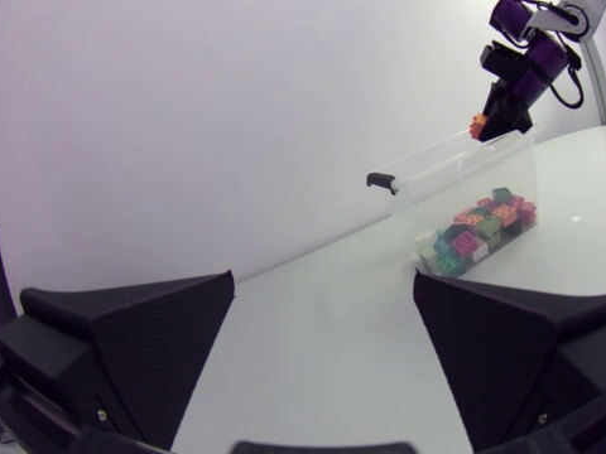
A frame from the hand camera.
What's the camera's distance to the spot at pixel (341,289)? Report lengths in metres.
Approx. 0.532 meters.
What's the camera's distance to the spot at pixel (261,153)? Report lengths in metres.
Approx. 0.733 meters.
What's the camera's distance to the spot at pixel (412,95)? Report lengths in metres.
Approx. 0.706 meters.
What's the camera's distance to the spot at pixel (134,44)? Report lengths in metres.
Approx. 0.604 meters.
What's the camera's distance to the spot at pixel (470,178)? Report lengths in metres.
Approx. 0.338 meters.
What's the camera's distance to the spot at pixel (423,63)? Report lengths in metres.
Approx. 0.676 meters.
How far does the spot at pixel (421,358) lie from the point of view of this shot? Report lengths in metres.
Approx. 0.289 meters.
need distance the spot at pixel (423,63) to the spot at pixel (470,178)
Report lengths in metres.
Approx. 0.542 meters.
